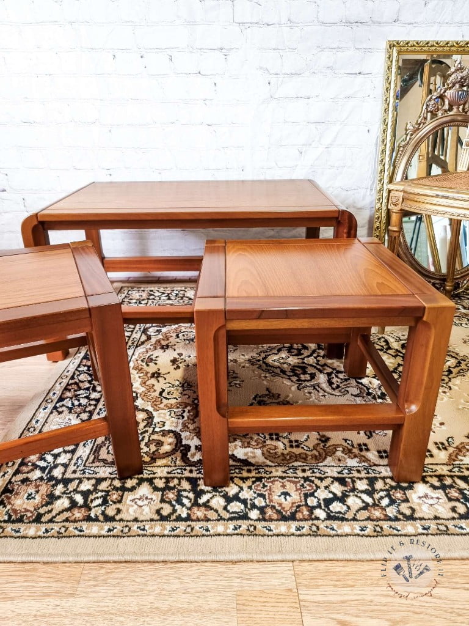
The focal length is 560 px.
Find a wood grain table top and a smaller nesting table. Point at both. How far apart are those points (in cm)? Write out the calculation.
Wood grain table top: at (190, 200), depth: about 153.3 cm
Smaller nesting table: at (318, 315), depth: about 100.0 cm
Difference in the image plane: about 41.3 cm
Depth difference = 153.3 - 100.0 = 53.3 cm
Straight-line distance = sqrt(difference in the image plane^2 + depth difference^2) = sqrt(41.3^2 + 53.3^2) = 67.4 cm
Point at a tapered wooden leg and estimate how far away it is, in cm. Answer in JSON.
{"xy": [421, 390], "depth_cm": 105.4}
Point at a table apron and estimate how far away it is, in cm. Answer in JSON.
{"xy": [185, 224], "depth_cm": 142.6}
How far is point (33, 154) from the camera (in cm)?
197.0
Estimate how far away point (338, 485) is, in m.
1.14
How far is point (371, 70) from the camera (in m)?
1.85
